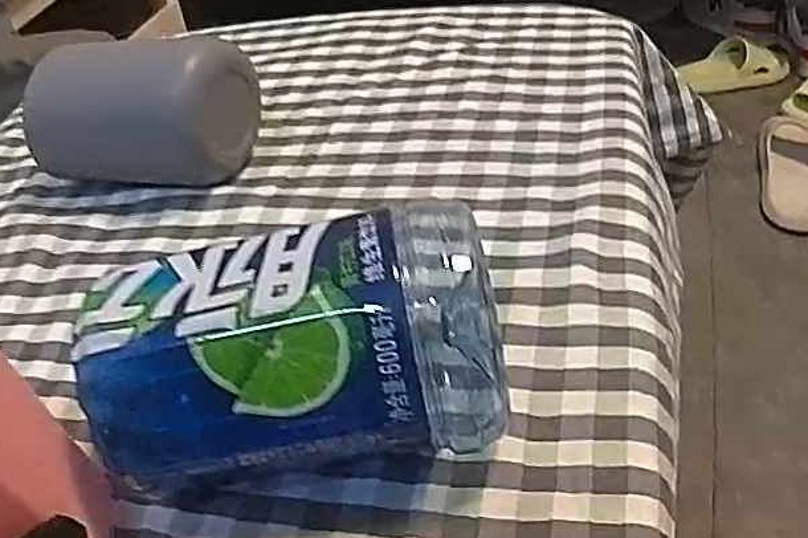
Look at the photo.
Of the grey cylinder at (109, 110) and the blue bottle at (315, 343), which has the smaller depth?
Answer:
the blue bottle
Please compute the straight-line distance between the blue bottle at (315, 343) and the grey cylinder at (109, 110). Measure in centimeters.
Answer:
21.0 centimeters
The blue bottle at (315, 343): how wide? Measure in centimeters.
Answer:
6.3 centimeters
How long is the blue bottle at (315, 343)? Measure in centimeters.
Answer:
10.9 centimeters
